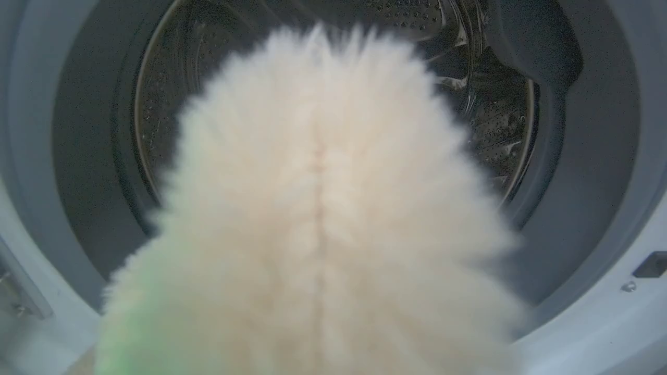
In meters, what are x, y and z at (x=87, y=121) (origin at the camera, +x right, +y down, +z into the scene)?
(-0.109, -0.027, 0.110)

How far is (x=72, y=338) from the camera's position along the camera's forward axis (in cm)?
17.4

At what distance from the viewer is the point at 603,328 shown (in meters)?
0.166

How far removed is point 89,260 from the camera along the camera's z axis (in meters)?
0.131

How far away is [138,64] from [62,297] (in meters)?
0.152

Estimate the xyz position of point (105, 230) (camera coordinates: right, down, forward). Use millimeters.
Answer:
(-123, 28, 136)

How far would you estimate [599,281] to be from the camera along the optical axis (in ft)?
0.466

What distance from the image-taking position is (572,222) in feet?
0.523

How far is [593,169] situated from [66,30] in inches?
10.01

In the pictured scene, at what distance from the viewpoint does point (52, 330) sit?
6.62 inches

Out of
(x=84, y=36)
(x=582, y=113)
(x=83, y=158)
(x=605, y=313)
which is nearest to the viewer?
(x=84, y=36)

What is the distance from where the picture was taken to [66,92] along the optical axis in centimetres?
9.1

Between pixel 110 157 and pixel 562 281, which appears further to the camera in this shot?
pixel 562 281

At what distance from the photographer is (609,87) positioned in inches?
4.55

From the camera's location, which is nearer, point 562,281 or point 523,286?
point 562,281

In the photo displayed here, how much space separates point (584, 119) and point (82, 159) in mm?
264

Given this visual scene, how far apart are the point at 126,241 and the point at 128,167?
0.046 metres
